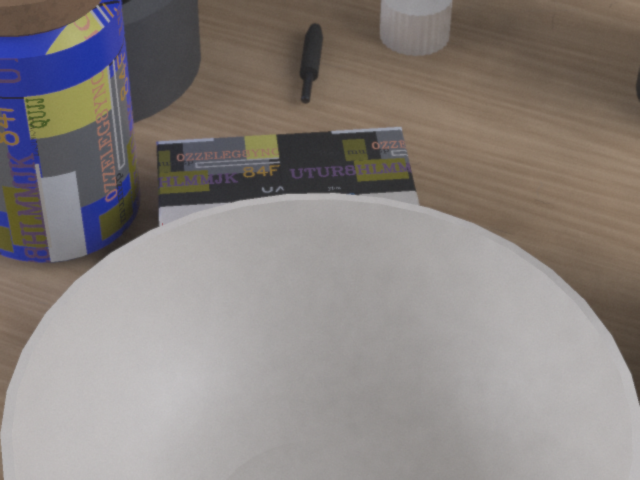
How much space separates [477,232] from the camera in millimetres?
448

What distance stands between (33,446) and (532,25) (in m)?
0.329

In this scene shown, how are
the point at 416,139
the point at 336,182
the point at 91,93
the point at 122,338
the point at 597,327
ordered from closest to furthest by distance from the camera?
the point at 597,327, the point at 122,338, the point at 91,93, the point at 336,182, the point at 416,139

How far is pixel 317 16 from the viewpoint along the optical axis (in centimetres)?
64.3

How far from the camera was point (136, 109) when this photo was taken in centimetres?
58.3

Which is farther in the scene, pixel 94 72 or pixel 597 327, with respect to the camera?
pixel 94 72

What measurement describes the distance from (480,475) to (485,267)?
0.065m

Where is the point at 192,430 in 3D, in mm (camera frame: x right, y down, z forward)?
(-41, 61, 458)

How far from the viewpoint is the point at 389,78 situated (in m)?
0.610

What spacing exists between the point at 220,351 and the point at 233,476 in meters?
0.041

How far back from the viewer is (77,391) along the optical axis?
0.434 metres

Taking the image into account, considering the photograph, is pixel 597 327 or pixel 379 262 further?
pixel 379 262

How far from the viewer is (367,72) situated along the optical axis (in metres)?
0.613

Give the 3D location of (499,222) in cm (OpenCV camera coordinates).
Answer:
(6.8, -0.7, 54.5)

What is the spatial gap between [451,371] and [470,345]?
11mm

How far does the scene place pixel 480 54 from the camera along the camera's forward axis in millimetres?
623

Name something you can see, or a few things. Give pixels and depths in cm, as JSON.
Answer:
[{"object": "plug", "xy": [310, 60], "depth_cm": 60.5}]

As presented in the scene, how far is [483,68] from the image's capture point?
0.616 metres
